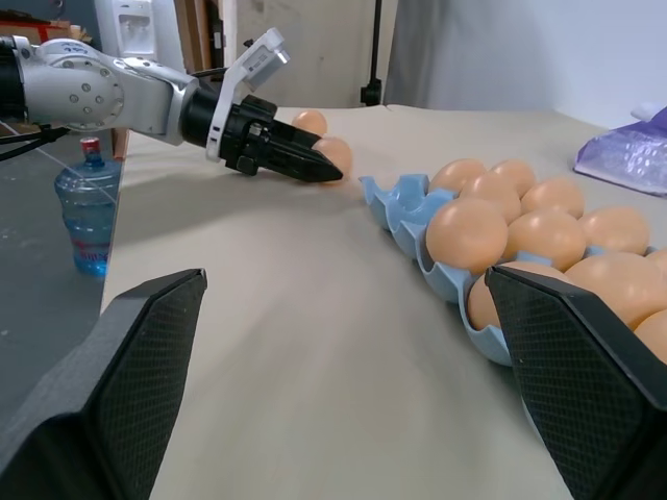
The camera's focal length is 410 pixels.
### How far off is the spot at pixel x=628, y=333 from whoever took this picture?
67 millimeters

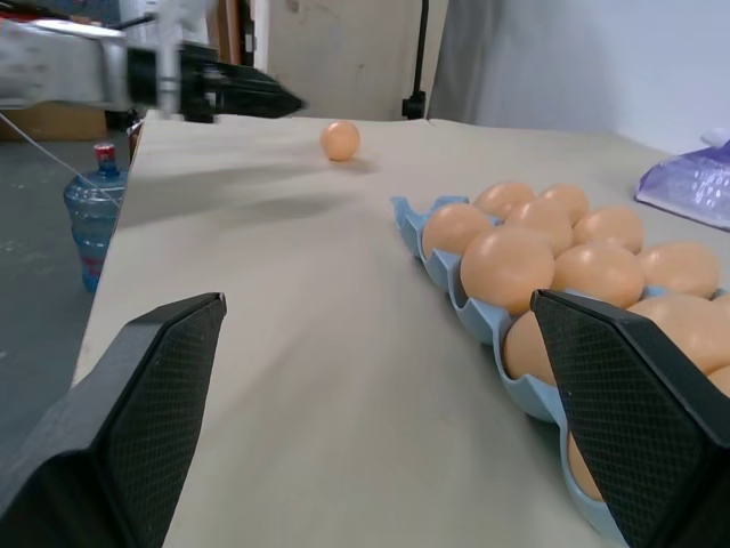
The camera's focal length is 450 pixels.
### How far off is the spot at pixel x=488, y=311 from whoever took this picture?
196 millimeters

